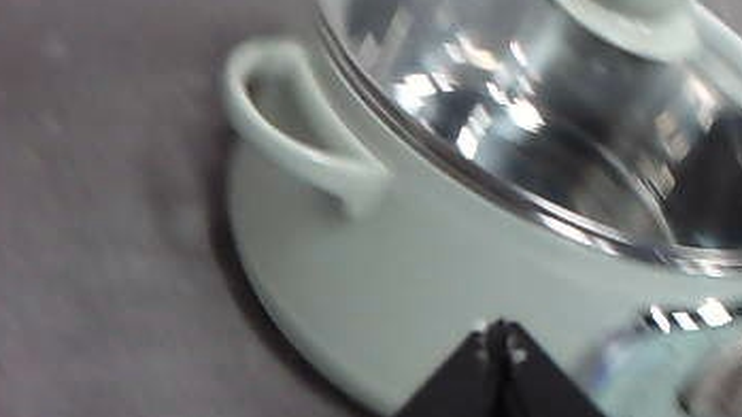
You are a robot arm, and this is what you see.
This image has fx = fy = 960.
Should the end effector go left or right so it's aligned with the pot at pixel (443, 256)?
Left
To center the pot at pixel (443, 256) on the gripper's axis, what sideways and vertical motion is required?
Left: 18 mm, down: 69 mm
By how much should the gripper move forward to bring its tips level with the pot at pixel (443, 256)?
172 mm
